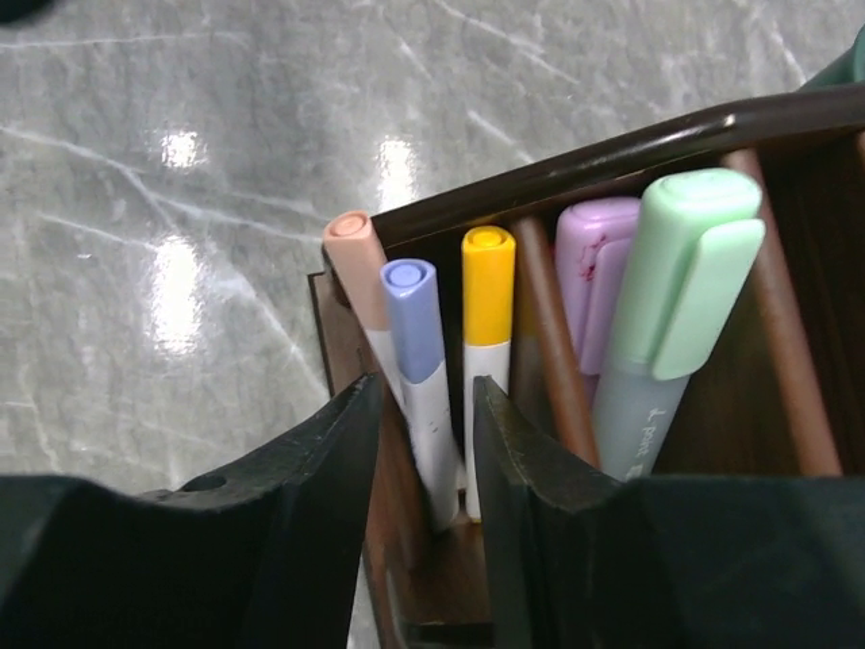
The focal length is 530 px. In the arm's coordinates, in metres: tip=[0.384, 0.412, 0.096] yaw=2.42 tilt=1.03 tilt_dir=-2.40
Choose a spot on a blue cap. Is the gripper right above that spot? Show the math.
Blue cap: at (410, 283)
Where the gripper would land: (423, 387)
Error right in the image ≈ -0.008 m
Error up in the image ≈ 0.022 m
Image right, in the arm's axes = (cos(yaw), sin(yaw)) = (cos(2.42), sin(2.42)) = (-0.751, 0.661)
Image up, in the arm's axes = (-sin(yaw), cos(yaw)) = (-0.661, -0.751)
Move = error right × image right + error up × image up = -0.008 × (-0.751, 0.661) + 0.022 × (-0.661, -0.751) = (-0.009, -0.022) m
Target = tip + move = (0.384, 0.412) + (-0.009, -0.022) = (0.375, 0.390) m
Distance to move = √((-0.009)² + (-0.022)²) = 0.024 m
Lined up (within 0.02 m)? 0.024 ≥ 0.02, so no
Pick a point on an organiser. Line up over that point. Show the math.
Organiser: at (773, 406)
Where the gripper would land: (423, 387)
Error right in the image ≈ 0.068 m
Error up in the image ≈ -0.004 m
Image right, in the arm's axes = (cos(yaw), sin(yaw)) = (cos(2.42), sin(2.42)) = (-0.751, 0.661)
Image up, in the arm's axes = (-sin(yaw), cos(yaw)) = (-0.661, -0.751)
Move = error right × image right + error up × image up = 0.068 × (-0.751, 0.661) + (-0.004) × (-0.661, -0.751) = (-0.048, 0.048) m
Target = tip + move = (0.384, 0.412) + (-0.048, 0.048) = (0.336, 0.460) m
Distance to move = √((-0.048)² + 0.048²) = 0.068 m
Lined up already (within 0.02 m)? 0.068 ≥ 0.02, so no
